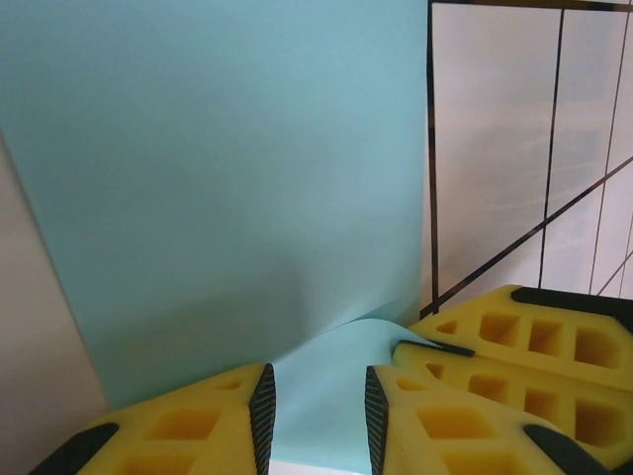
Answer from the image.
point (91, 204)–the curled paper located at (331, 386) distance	82 mm
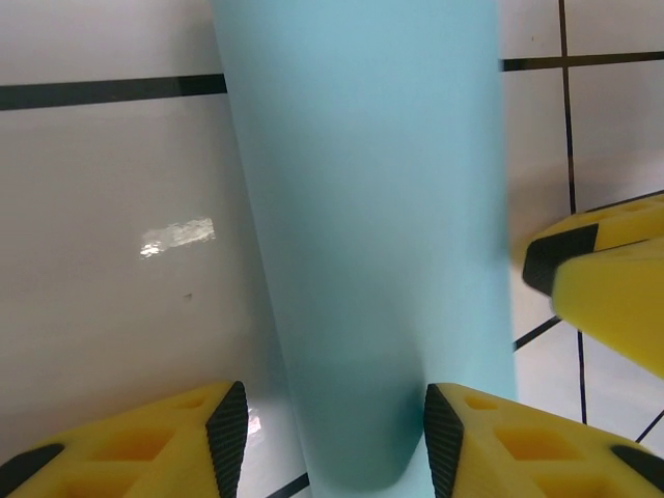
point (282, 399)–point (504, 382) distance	92 mm
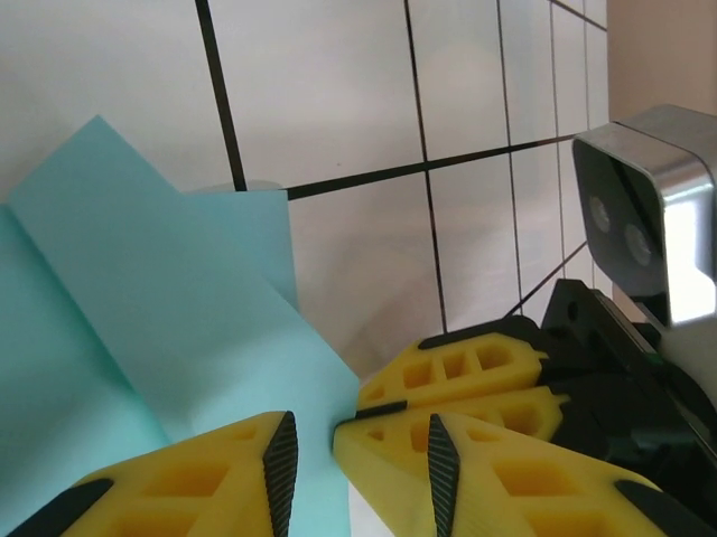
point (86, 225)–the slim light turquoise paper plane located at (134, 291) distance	18 mm
